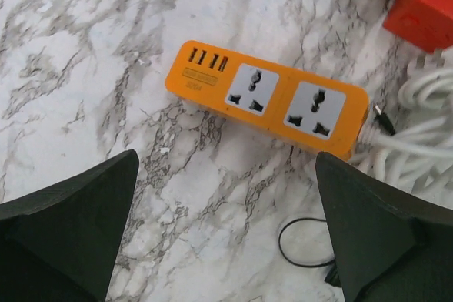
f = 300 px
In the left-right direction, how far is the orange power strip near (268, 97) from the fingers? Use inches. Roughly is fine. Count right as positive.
1
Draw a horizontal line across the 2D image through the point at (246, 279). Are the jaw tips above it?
yes
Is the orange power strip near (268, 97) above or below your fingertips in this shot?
above
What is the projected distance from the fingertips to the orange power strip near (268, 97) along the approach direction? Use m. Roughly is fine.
0.08
